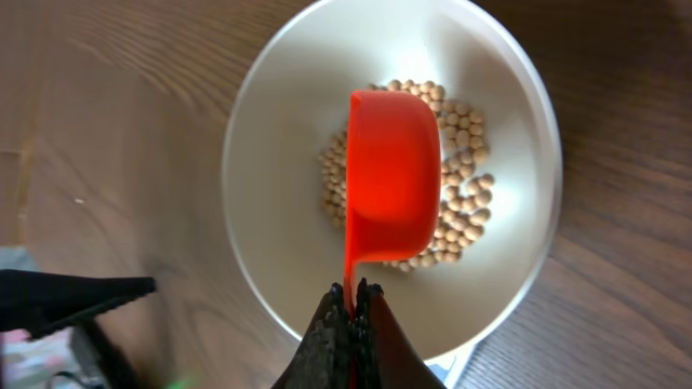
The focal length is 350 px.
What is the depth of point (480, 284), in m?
0.160
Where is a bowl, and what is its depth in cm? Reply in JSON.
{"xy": [351, 43], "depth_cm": 18.2}
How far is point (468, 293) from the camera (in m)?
0.163
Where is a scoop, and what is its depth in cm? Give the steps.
Pixel: (393, 157)
Edge pixels: (347, 200), (438, 203)
Size in the image = sqrt((438 - 347)**2 + (203 - 200)**2) = 91 px
Physical size ~ 2.6 cm
Distance from the camera = focal length * physical size / size in the image = 350 * 2.6 / 91 = 10.0 cm
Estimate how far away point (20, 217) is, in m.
0.750
